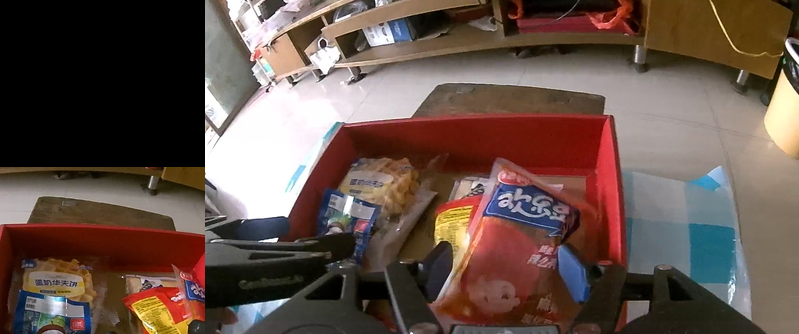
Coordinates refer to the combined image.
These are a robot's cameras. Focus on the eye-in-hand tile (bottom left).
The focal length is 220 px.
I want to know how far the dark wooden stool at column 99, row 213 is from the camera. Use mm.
404 millimetres

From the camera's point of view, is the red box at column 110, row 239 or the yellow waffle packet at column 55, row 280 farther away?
the red box

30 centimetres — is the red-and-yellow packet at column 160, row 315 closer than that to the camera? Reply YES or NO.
YES

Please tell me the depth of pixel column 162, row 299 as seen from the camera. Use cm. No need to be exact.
23 centimetres

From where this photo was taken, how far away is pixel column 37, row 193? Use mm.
813 millimetres

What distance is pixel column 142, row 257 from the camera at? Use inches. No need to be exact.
11 inches

